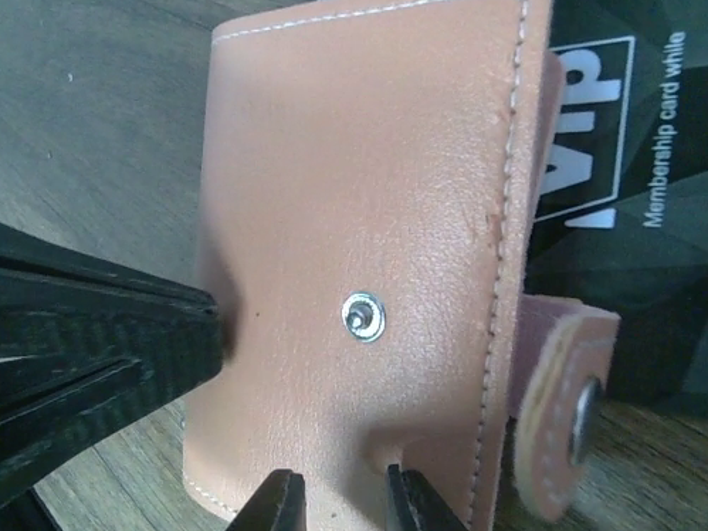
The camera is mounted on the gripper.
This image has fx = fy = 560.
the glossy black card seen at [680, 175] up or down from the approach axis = Up.
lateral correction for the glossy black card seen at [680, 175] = Right.
